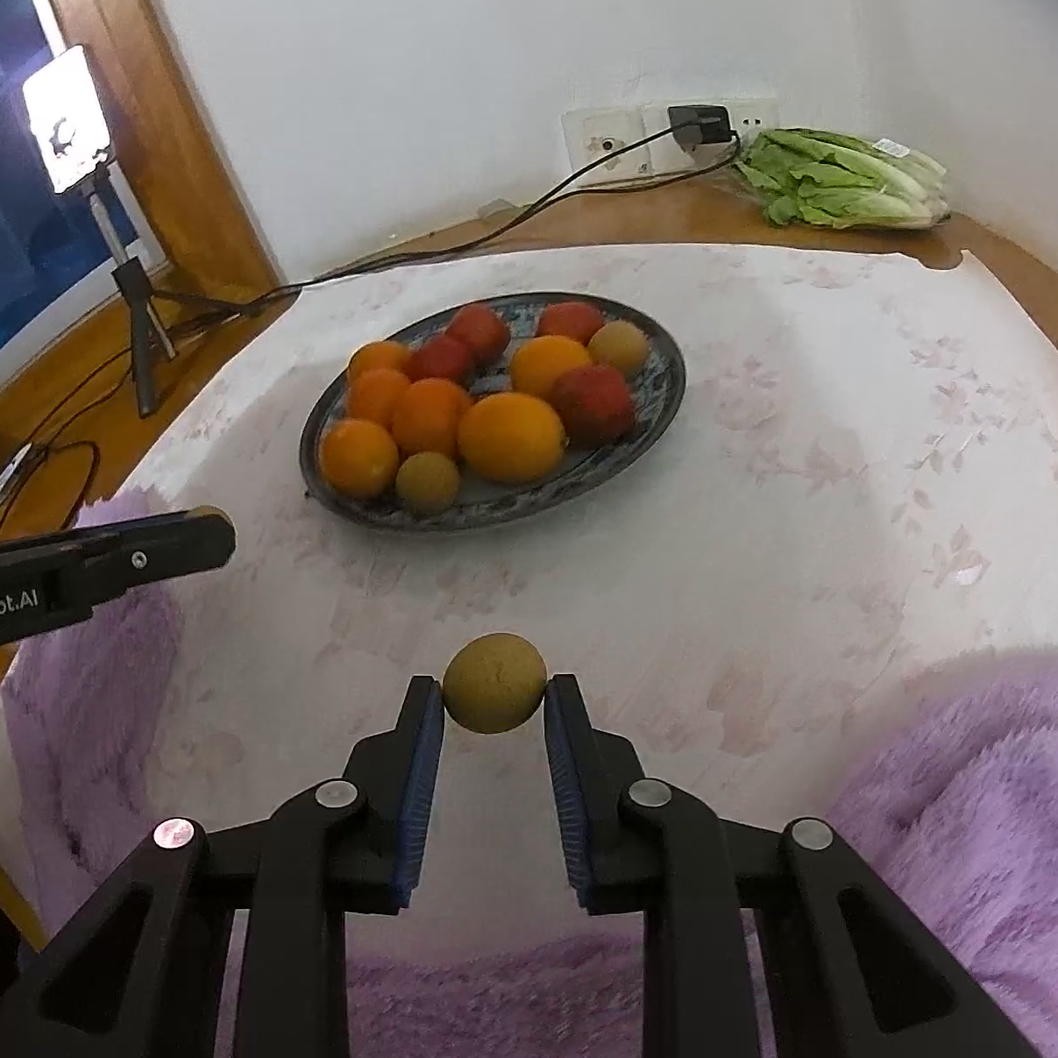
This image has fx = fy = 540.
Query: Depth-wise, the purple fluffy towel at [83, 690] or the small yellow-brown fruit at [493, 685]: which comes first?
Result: the small yellow-brown fruit
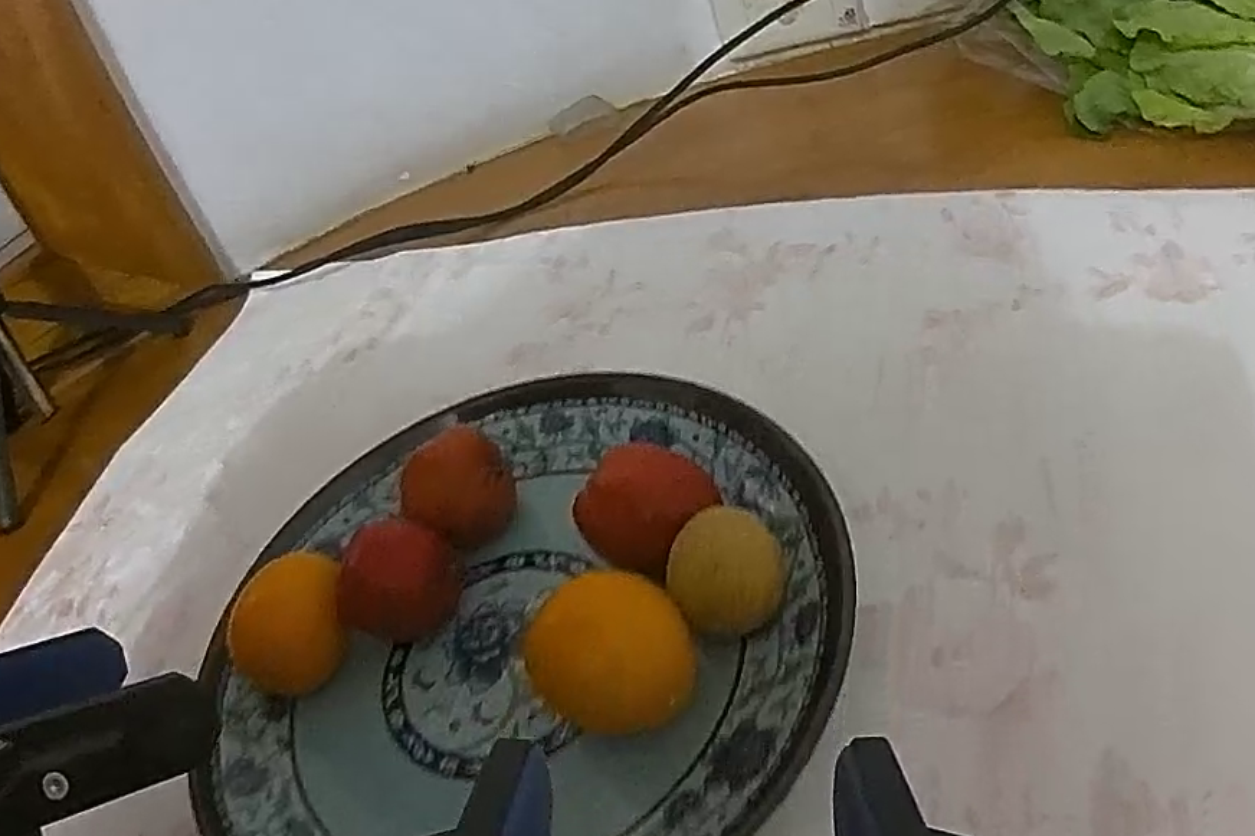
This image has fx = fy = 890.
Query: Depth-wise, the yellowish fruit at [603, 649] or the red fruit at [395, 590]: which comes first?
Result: the yellowish fruit
